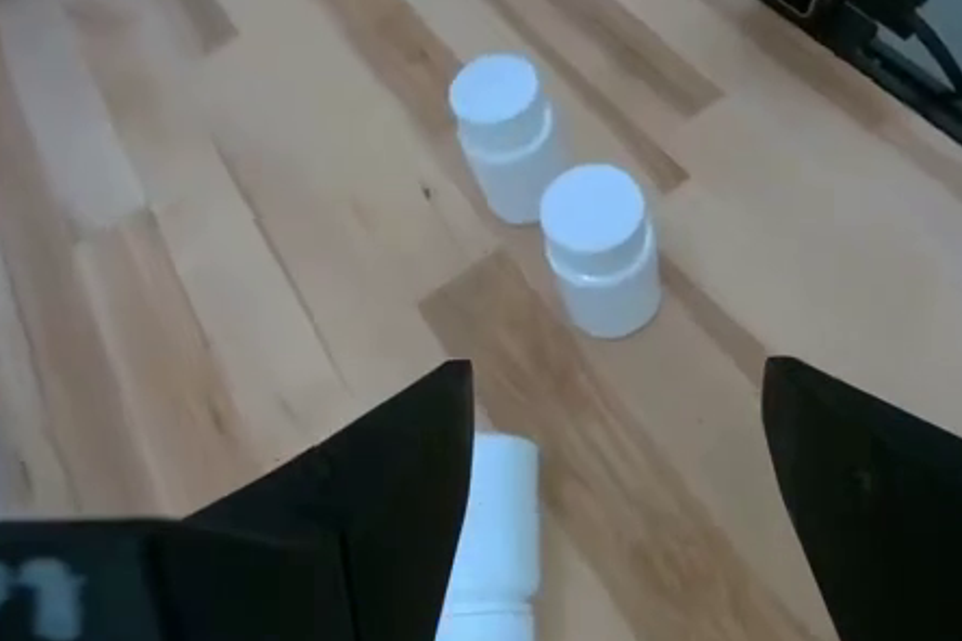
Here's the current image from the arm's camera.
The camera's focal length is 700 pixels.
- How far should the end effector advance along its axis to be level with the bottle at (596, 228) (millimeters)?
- Around 127 mm to go.
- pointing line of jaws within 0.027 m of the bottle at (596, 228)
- Yep.
